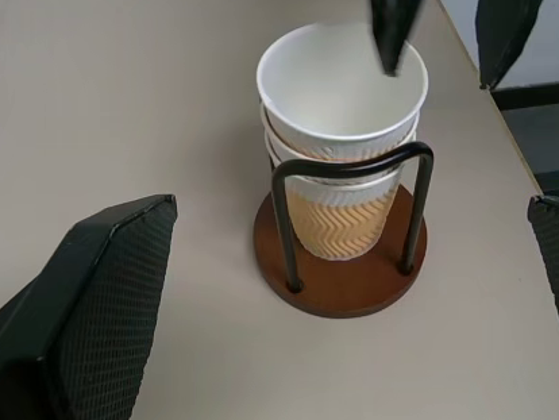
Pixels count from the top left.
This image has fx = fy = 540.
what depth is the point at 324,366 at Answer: 28.6 centimeters
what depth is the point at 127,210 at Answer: 8.8 centimeters
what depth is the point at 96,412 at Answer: 7.1 centimeters
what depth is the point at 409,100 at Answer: 23.9 centimeters
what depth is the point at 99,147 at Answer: 37.6 centimeters
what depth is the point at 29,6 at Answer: 47.6 centimeters
